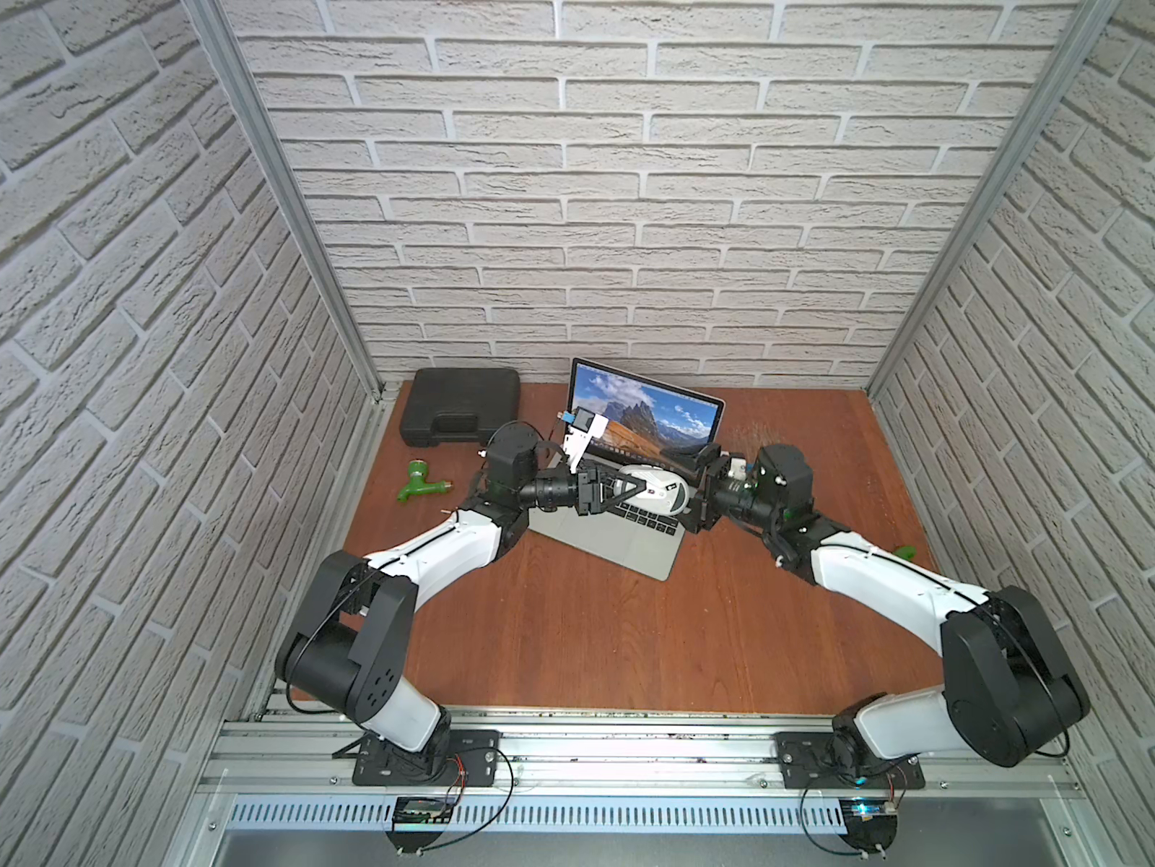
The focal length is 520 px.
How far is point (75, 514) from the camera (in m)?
0.547
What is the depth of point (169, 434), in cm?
66.4
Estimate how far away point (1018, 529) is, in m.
0.839
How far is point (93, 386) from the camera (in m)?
0.559
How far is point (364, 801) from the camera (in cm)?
72.5
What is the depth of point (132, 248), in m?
0.603
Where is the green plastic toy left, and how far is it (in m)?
(419, 483), 1.043 m
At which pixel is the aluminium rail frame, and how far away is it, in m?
(624, 772), 0.752 m
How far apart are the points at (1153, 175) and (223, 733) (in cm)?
145.8
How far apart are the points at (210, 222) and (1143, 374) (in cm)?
123.4
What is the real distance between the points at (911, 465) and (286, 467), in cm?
124.9
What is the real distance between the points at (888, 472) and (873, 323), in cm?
32.1
